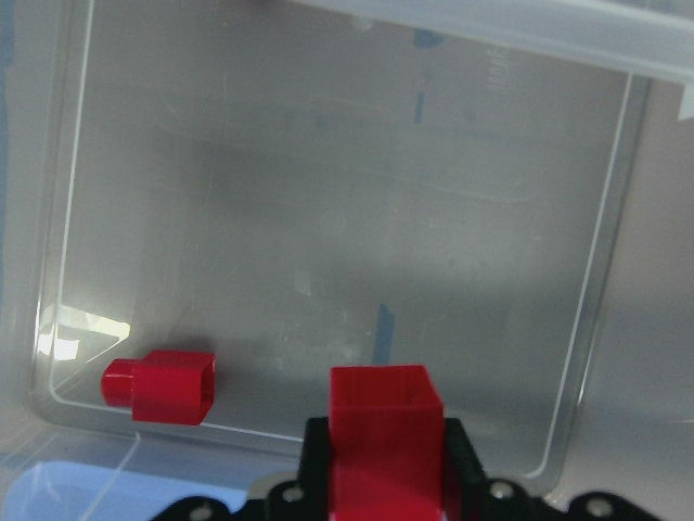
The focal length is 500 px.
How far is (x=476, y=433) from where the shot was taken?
309mm

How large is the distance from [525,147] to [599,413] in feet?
0.543

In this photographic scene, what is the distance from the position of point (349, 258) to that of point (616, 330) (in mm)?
164

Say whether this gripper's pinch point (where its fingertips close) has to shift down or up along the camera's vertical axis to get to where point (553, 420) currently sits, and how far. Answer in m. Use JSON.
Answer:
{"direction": "down", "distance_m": 0.040}

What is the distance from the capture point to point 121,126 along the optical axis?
0.938 feet

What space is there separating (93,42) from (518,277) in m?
0.278

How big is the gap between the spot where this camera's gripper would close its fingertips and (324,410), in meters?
0.151

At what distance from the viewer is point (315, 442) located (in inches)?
5.52

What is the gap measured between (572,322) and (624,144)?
10.8 cm

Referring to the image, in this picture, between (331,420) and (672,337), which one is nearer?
(331,420)

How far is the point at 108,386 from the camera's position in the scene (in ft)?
0.894

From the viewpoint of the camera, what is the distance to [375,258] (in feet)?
0.971

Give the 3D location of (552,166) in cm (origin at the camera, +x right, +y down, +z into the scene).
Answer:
(11.7, -5.4, 29.1)

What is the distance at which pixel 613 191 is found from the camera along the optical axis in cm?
29.3

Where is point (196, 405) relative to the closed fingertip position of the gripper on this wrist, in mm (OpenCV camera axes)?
(-95, 19, 109)

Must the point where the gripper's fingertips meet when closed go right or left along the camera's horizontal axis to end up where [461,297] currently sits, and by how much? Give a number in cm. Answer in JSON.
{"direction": "right", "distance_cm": 5.4}

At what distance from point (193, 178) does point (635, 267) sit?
0.858 ft

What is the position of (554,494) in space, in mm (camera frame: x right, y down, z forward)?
(127, 146, 312)

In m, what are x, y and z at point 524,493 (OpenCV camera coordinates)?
(0.039, 0.052, 0.113)

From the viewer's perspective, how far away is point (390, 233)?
29.4cm

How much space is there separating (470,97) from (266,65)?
117 mm

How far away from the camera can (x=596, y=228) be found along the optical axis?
0.969ft

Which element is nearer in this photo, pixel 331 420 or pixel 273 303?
pixel 331 420

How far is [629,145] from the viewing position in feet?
0.952

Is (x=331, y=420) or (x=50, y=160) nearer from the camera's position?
(x=331, y=420)
